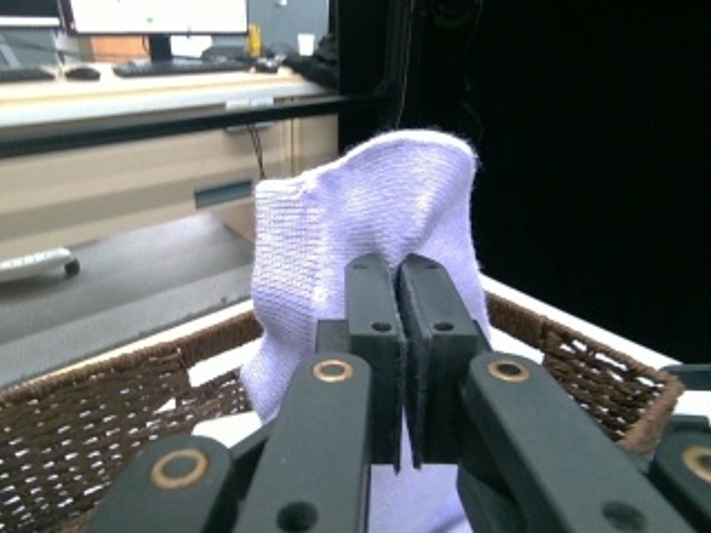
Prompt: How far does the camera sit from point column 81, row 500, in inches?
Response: 13.5 inches

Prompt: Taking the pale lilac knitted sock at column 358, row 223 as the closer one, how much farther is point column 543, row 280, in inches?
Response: 52.1 inches

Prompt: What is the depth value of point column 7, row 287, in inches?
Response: 71.4 inches

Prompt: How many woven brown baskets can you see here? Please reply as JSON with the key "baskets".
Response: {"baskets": 1}

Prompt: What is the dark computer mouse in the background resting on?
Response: It is resting on the desk, next to a keyboard.

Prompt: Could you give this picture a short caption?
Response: Robot gripper holding a lilac knitted sock

